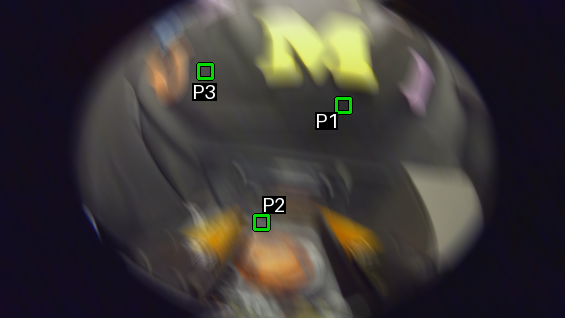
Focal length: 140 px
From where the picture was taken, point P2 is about 0.328 meters away.
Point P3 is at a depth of 0.347 meters.
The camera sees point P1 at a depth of 0.415 meters.
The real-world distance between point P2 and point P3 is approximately 0.597 meters.
